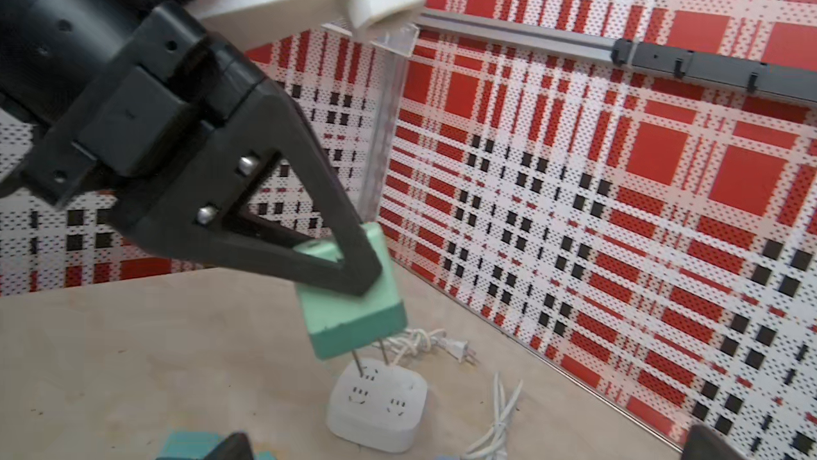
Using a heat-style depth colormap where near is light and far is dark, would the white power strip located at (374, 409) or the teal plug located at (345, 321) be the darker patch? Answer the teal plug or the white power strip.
The white power strip.
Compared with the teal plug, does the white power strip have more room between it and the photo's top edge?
Yes.
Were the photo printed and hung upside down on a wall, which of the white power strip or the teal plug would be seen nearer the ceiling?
The white power strip.
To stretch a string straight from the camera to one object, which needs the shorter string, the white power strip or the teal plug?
The teal plug.
